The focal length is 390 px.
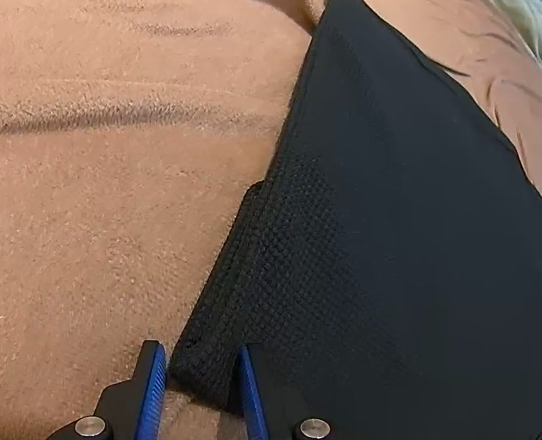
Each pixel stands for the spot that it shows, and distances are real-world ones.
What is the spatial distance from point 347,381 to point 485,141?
277mm

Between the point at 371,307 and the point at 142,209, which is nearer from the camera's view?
the point at 142,209

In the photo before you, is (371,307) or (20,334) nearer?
(20,334)

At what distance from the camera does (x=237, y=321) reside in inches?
4.58

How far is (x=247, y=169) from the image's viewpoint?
0.478 ft

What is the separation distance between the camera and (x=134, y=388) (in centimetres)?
8.0

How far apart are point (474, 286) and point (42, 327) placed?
0.233 metres

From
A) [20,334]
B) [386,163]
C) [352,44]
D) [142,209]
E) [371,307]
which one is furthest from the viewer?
[352,44]

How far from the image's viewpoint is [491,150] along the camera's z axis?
312 mm

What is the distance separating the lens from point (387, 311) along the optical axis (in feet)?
0.532

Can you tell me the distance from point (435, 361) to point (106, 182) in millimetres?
171

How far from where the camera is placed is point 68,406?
81mm

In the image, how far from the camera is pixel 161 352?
97 mm

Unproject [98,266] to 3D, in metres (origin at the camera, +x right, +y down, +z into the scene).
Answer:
(-0.048, 0.013, 0.101)

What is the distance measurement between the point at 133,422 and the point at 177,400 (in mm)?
29

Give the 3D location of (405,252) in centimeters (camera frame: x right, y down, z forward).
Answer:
(6.7, 1.5, 18.3)

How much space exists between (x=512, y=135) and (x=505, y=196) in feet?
0.616

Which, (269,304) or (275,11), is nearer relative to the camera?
(269,304)

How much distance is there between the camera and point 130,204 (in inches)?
4.50

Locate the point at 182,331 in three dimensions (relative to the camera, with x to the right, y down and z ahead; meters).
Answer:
(-0.025, 0.032, 0.107)

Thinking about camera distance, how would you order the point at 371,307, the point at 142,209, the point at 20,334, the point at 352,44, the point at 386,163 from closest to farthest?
1. the point at 20,334
2. the point at 142,209
3. the point at 371,307
4. the point at 386,163
5. the point at 352,44

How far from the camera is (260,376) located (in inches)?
3.71

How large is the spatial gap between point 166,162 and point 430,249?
0.147 meters
